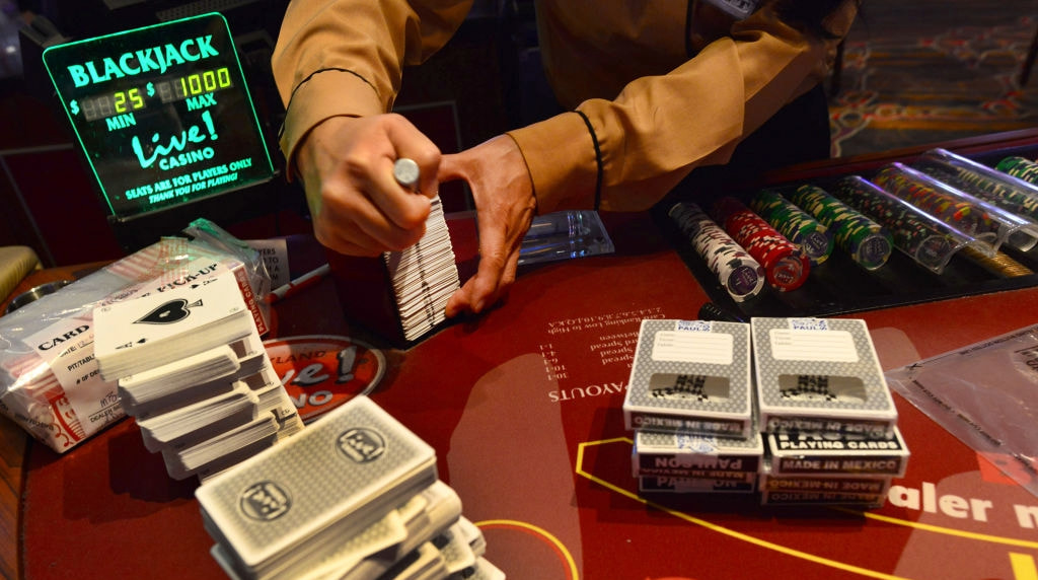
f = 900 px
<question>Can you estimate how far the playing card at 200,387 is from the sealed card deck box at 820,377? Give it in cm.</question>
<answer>32.3 cm</answer>
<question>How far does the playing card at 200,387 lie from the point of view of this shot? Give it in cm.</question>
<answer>46.9 cm</answer>
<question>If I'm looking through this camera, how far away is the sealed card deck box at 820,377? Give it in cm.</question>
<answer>46.4 cm</answer>
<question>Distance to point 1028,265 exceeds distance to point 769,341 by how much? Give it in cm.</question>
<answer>13.5 cm</answer>
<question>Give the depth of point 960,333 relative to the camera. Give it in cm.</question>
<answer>56.4 cm</answer>
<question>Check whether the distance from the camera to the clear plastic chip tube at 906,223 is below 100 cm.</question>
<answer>Yes</answer>
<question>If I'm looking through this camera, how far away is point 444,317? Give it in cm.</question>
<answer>63.2 cm</answer>
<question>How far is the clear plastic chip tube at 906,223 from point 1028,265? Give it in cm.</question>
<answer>8.3 cm</answer>
